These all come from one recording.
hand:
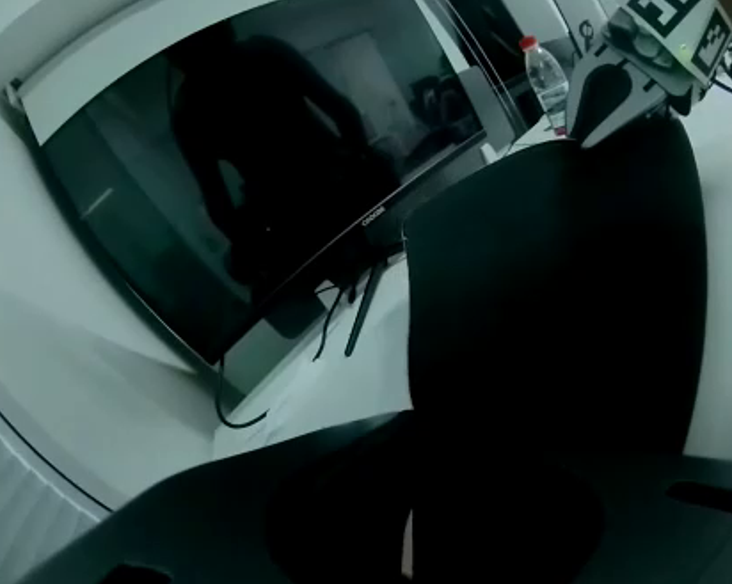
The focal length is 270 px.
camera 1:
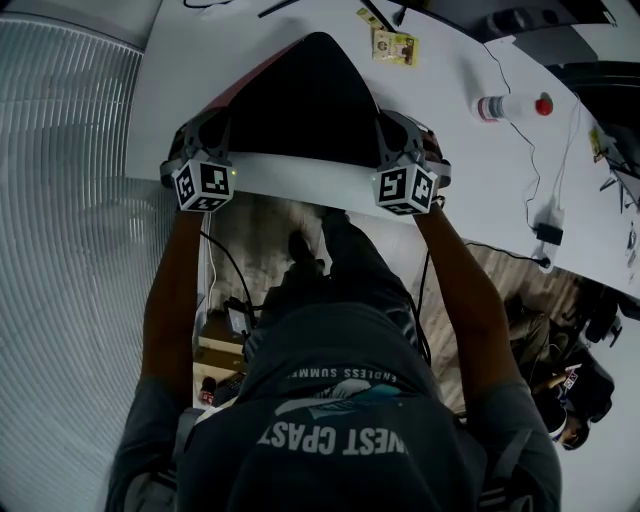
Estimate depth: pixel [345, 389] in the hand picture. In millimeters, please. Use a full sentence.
From the look of it, pixel [345, 389] in the hand picture is 308 mm from the camera.
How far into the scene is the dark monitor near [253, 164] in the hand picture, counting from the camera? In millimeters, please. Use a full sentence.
The depth at the dark monitor near [253, 164] in the hand picture is 327 mm.
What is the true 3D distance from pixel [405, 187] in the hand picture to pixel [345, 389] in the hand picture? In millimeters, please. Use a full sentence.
The estimated distance from pixel [345, 389] in the hand picture to pixel [405, 187] in the hand picture is 319 mm.
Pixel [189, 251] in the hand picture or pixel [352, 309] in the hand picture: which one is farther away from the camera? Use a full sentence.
Of pixel [189, 251] in the hand picture and pixel [352, 309] in the hand picture, the camera is farther from pixel [352, 309] in the hand picture.
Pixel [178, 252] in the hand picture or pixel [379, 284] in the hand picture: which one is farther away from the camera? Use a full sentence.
In terms of distance to the camera, between pixel [178, 252] in the hand picture and pixel [379, 284] in the hand picture the larger belongs to pixel [379, 284] in the hand picture.
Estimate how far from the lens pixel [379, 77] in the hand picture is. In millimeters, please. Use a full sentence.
The range from the camera to pixel [379, 77] in the hand picture is 354 mm.
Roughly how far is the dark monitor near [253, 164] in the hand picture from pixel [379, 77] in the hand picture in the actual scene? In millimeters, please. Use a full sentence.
The Euclidean distance from the dark monitor near [253, 164] in the hand picture to pixel [379, 77] in the hand picture measures 237 mm.
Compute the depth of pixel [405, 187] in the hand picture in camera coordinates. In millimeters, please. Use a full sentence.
The camera is separated from pixel [405, 187] in the hand picture by 418 mm.
